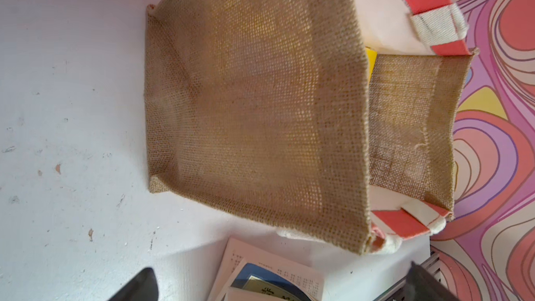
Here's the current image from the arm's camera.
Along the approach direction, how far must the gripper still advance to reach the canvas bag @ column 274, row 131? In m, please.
0.080 m
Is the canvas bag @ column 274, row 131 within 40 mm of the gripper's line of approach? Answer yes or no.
yes
